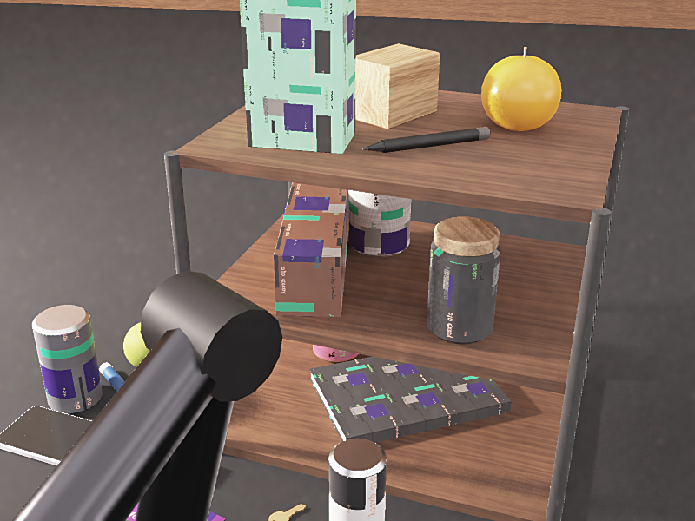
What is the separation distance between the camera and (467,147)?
82.7cm

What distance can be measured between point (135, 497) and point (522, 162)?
0.48m

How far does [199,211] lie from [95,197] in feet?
0.72

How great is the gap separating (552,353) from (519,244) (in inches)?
9.36

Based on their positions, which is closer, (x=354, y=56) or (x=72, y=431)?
(x=354, y=56)

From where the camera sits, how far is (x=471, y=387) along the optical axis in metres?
1.04

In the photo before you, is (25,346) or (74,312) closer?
(74,312)

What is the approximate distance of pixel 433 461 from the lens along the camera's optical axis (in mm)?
942

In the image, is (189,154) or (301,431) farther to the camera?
(301,431)

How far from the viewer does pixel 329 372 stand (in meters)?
1.06

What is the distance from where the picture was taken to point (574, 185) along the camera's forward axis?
742 mm

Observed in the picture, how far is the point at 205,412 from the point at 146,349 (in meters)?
0.55

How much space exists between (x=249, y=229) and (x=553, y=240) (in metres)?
0.54

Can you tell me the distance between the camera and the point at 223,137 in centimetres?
85.1

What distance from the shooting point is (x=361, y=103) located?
88.5cm

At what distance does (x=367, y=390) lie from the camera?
3.389ft

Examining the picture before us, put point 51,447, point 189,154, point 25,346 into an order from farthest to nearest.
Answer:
point 25,346 → point 51,447 → point 189,154

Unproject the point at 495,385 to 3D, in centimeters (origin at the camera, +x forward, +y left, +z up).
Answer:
(104.3, -18.4, -15.5)

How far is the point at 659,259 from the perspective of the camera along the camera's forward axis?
4.600ft

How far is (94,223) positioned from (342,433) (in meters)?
0.76

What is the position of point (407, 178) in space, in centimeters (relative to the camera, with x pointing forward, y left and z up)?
(75.5, -5.3, 7.4)

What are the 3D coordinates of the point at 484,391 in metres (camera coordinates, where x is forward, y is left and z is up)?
(1.032, -0.168, -0.160)

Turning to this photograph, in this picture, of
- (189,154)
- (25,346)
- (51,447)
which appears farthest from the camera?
(25,346)
